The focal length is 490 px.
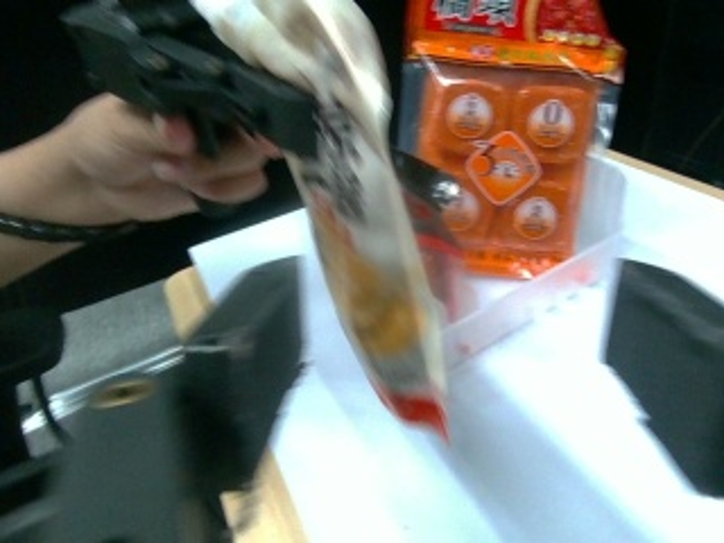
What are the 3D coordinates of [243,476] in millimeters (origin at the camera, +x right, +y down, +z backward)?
(-18, 31, -75)

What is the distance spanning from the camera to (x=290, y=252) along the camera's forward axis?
548 mm

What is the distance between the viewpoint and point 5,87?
1021mm

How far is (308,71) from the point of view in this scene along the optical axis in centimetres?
15.1

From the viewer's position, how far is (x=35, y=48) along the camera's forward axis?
39.84 inches

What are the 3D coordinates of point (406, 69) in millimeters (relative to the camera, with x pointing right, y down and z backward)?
(38, -172, -415)

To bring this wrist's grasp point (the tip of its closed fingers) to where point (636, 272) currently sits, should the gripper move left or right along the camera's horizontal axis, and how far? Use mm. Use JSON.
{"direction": "right", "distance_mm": 33}

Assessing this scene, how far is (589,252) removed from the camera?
37.4 centimetres

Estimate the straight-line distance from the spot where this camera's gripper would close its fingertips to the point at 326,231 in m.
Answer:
0.07

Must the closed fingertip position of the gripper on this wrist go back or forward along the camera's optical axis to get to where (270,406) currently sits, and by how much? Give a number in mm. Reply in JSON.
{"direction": "back", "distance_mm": 29}

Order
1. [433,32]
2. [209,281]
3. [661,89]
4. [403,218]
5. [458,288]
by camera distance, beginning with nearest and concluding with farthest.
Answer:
[403,218] → [458,288] → [433,32] → [209,281] → [661,89]

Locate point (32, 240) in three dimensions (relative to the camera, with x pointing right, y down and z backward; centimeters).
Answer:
(-20.1, -1.9, -32.0)

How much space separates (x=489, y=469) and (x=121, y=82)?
0.28 m

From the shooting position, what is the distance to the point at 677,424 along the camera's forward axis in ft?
0.25

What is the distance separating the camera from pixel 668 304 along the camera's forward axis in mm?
77

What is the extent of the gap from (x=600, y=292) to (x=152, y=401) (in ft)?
1.34

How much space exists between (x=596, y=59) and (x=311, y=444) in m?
0.37

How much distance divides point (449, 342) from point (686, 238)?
27.9 centimetres

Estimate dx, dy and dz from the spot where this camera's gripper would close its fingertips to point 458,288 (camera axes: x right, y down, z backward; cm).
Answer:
(4.9, 0.6, -23.3)

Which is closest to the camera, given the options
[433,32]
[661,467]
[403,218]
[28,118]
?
[403,218]

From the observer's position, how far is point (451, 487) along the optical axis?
29.5cm

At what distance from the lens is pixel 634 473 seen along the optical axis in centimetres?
27.8

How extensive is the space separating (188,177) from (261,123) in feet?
0.29

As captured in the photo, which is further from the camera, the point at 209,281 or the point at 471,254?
the point at 209,281

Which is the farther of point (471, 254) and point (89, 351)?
point (89, 351)

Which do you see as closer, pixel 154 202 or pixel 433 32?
pixel 154 202

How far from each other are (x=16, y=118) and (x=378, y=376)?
117.5cm
